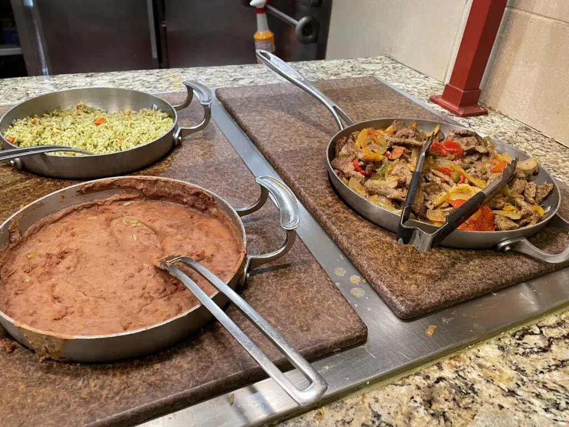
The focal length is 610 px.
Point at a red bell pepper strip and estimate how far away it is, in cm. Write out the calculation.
Pixel: (477, 218)
Opposite edges: (448, 202), (493, 226)
Apparent size = sqrt((493 - 448)**2 + (226 - 202)**2) = 51 px
Physical size ~ 6.8 cm
Depth = focal length * physical size / apparent size = 610 * 6.8 / 51 = 81.3 cm
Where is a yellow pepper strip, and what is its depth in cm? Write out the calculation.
Pixel: (452, 192)
Opposite edges: (432, 200), (473, 187)
Apparent size = sqrt((473 - 432)**2 + (200 - 187)**2) = 43 px
Physical size ~ 6.0 cm
Depth = focal length * physical size / apparent size = 610 * 6.0 / 43 = 85.1 cm
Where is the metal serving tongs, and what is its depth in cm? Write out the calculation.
Pixel: (243, 338)
Opposite edges: (170, 255), (320, 397)
Apparent size = sqrt((320 - 170)**2 + (397 - 255)**2) = 207 px
Physical size ~ 20.1 cm
Depth = focal length * physical size / apparent size = 610 * 20.1 / 207 = 59.2 cm
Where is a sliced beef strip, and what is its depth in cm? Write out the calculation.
Pixel: (384, 190)
Opposite edges: (363, 184), (404, 196)
Apparent size = sqrt((404 - 363)**2 + (196 - 184)**2) = 43 px
Physical size ~ 6.0 cm
Depth = focal length * physical size / apparent size = 610 * 6.0 / 43 = 85.1 cm
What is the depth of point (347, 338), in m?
0.675
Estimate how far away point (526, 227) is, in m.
0.786
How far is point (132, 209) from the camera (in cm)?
80.5
